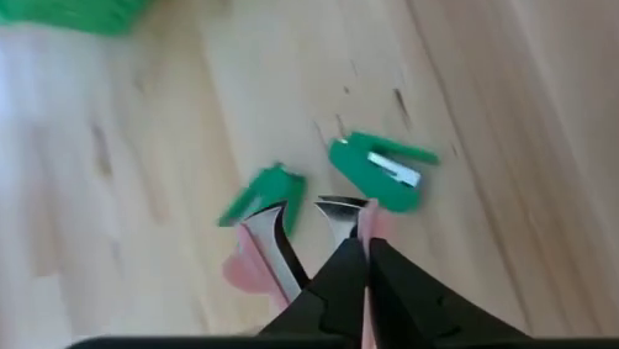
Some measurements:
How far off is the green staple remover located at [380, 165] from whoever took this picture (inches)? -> 5.8
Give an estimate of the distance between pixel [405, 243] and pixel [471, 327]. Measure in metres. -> 0.097
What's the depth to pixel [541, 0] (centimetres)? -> 14.0
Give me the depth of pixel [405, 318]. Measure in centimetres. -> 6.8
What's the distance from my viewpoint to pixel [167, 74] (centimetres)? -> 21.1
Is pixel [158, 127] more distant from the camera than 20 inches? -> No.
